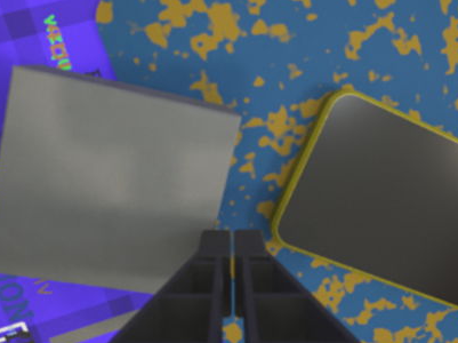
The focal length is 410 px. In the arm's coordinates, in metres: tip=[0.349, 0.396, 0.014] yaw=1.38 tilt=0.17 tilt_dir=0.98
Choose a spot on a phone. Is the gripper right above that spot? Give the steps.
Phone: pixel (427, 213)
Spot straight below the gripper: (219, 218)
Offset right in the picture ≈ 0.090 m
Offset up in the picture ≈ -0.001 m
Picture right, in the arm's axes = (cos(yaw), sin(yaw)) = (cos(1.38), sin(1.38)) = (0.190, 0.982)
Picture up, in the arm's axes = (-sin(yaw), cos(yaw)) = (-0.982, 0.190)
Move = offset right × picture right + offset up × picture up = 0.090 × (0.190, 0.982) + (-0.001) × (-0.982, 0.190) = (0.018, 0.088) m
New position = tip + move = (0.349, 0.396) + (0.018, 0.088) = (0.367, 0.484) m
Distance to move = √(0.018² + 0.088²) = 0.090 m
Lined up (within 0.02 m)? 0.090 ≥ 0.02, so no
